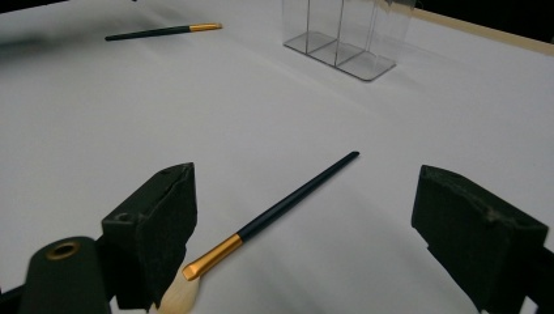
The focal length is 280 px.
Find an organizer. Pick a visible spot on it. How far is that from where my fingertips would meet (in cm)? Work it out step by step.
Where the fingertips would meet: at (298, 178), depth ≈ 11.2 cm
Organizer: at (346, 33), depth ≈ 26.9 cm
Ahead = object depth − fingertip depth = 26.9 − 11.2 = 15.7 cm
Right of the fingertips ≈ 5.9 cm
Down from the fingertips ≈ -12.7 cm
Total distance = √(ahead² + right² + down²) = √(15.7² + 5.9² + (-12.7)²) = 21.0 cm
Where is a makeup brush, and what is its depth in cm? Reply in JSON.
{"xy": [178, 301], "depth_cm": 14.3}
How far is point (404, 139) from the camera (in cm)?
22.4
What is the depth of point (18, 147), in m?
0.233
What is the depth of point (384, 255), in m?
0.160
